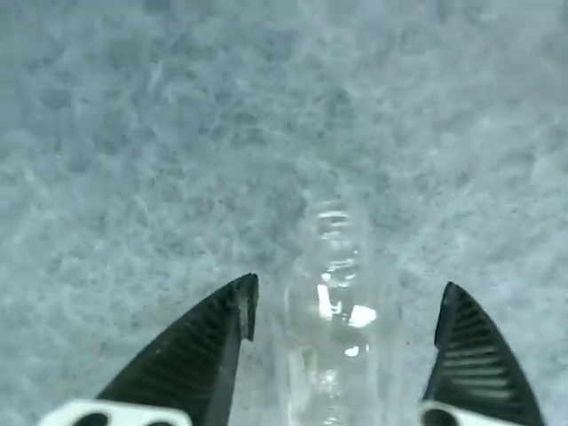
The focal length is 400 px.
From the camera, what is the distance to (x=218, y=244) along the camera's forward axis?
136mm

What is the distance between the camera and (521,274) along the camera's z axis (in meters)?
0.138

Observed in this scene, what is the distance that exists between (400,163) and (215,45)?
0.064 meters

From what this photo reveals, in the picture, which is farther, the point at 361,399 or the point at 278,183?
the point at 361,399

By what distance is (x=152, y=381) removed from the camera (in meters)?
0.084

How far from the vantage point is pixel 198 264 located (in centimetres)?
13.9

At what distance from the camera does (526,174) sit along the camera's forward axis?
0.408 ft

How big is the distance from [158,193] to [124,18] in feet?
0.167

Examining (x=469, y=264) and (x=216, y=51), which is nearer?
(x=216, y=51)

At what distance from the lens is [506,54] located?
11.2 cm

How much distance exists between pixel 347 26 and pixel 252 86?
1.21 inches

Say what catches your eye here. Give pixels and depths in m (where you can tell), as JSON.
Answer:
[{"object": "carpet", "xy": [133, 133], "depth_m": 0.122}, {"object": "clear bottle", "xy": [333, 311]}]

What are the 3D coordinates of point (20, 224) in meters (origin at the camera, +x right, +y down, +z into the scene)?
(-0.092, 0.004, 0.135)

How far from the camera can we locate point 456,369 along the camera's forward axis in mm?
84

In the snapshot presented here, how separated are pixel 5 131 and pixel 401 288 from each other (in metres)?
0.138

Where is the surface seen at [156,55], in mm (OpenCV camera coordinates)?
(-39, -45, 113)

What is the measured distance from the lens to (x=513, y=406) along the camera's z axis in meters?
0.074
